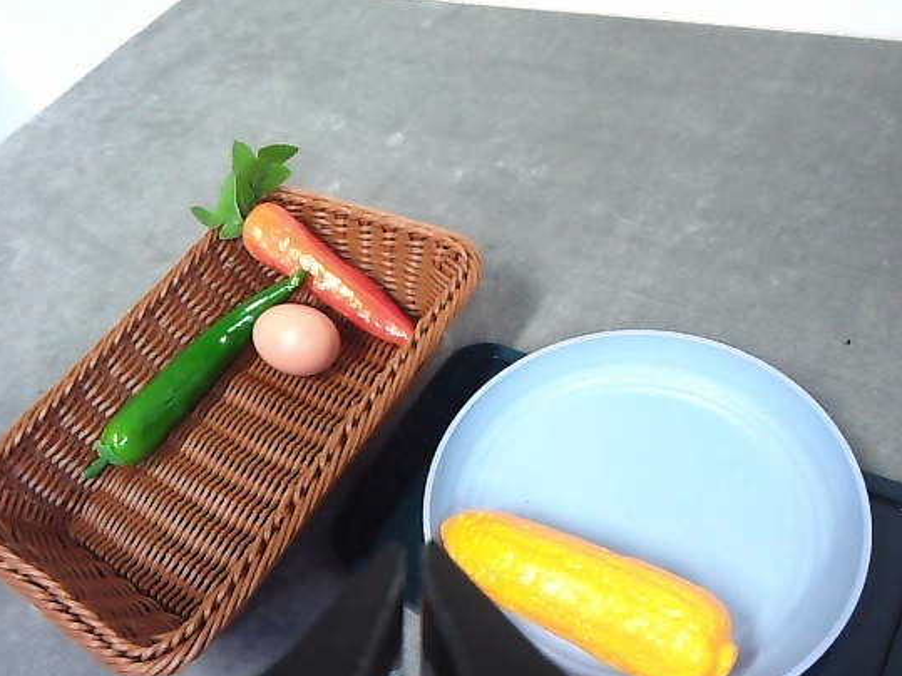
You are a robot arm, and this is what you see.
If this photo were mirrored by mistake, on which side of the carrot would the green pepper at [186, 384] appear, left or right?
right
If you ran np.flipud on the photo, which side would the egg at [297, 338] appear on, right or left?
left
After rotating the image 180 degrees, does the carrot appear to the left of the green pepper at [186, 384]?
yes
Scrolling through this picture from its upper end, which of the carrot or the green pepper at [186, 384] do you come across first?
the carrot
